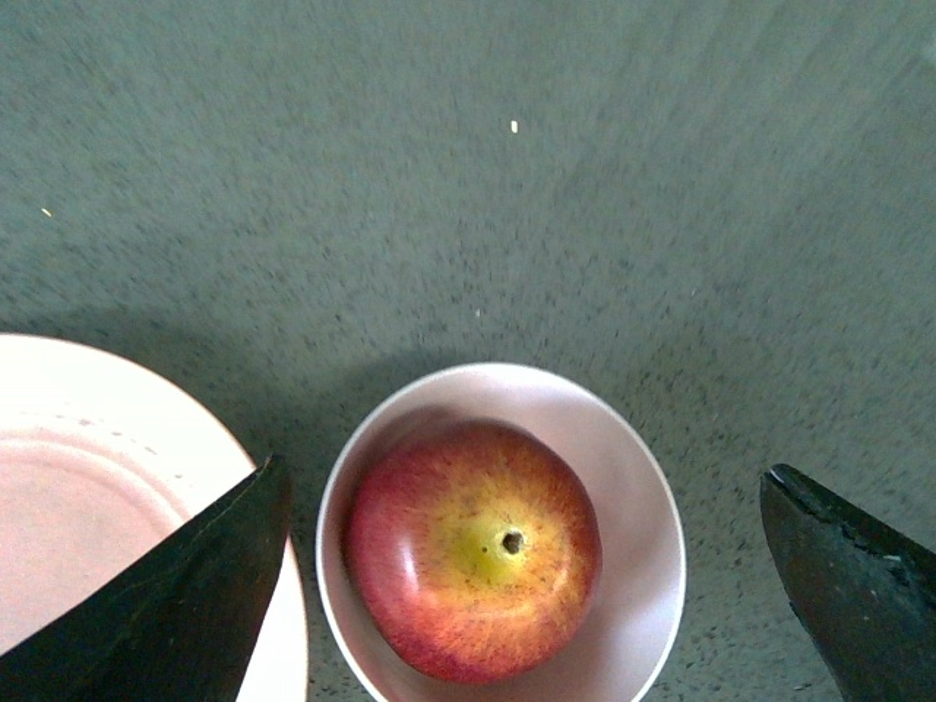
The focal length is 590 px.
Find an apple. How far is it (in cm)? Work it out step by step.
Location: (473, 544)
Edges: (418, 434), (534, 666)
Apparent size = √((534 − 418)² + (666 − 434)²) = 259 px
True size ≈ 7.1 cm
Depth = focal length × true size / apparent size = 590 × 7.1 / 259 = 16.2 cm
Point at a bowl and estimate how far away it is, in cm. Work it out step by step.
Location: (612, 658)
Edges: (318, 532), (682, 532)
Apparent size = 682 − 318 = 364 px
True size ≈ 11.5 cm
Depth = focal length × true size / apparent size = 590 × 11.5 / 364 = 18.6 cm
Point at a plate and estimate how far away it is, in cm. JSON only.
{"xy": [111, 457], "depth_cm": 20.9}
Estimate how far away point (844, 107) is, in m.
0.40
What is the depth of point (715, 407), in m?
0.27
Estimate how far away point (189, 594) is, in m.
0.07
